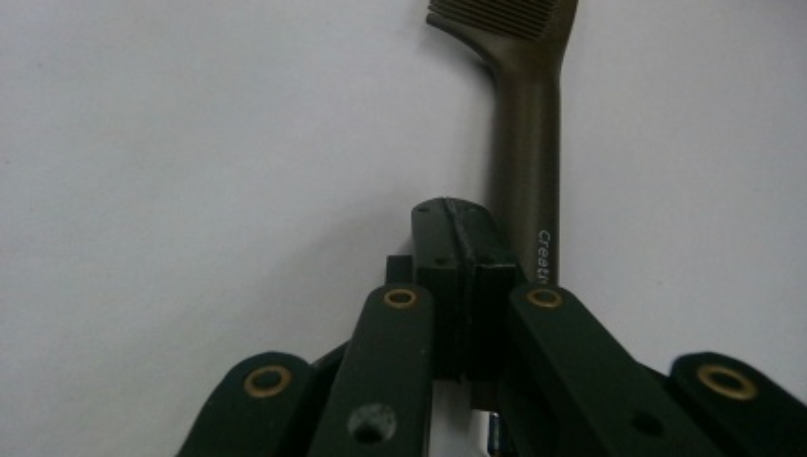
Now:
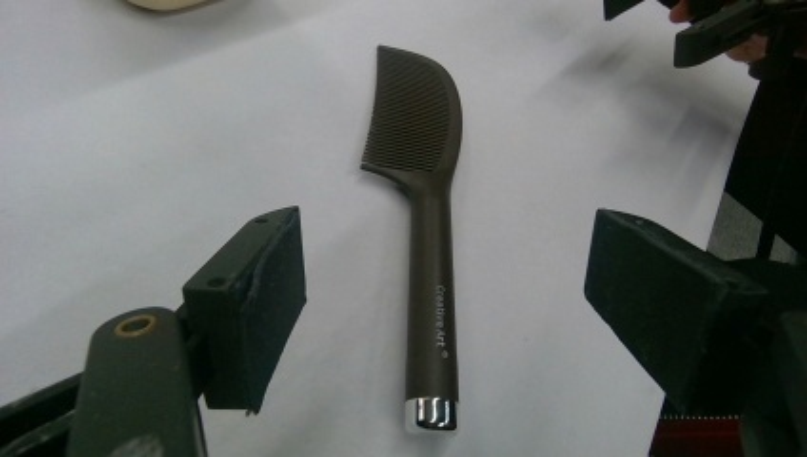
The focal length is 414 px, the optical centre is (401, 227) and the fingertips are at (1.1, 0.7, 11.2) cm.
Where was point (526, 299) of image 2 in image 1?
[656, 224]
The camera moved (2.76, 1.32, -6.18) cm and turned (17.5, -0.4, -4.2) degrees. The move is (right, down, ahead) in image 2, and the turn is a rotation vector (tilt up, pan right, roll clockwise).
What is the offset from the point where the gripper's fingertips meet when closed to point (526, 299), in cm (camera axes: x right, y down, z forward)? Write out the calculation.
In image 1: (656, 224)
Lens distortion: small
Without the rotation = (656, 224) rotated by (-17.5, 0.4, 4.2) degrees = (669, 375)
Shift in x = 669 - 526 = 143 px
Pixels from centre = 669 - 401 = 268 px
Depth = (focal length × move right - pixels from centre × move ahead) / shift = (414 × 2.76 - 268 × (-6.18)) / 143 = (1142.64 - (-1656.24)) / 143 = 2798.88 / 143 = 19.6 cm
Right of the camera = (x - centre x) × depth / focal length = (526 - 401) × 19.6 / 414 = 5.9 cm
Down from the camera = (y - centre y) × depth / focal length = (299 - 227) × 19.6 / 414 = 3.4 cm
From the fingertips = (right, down, depth) - fingertips = (5.9, 3.4, 19.6) - (1.1, 0.7, 11.2) = (4.8, 2.7, 8.4) cm
Is that point where the fingertips would close? no
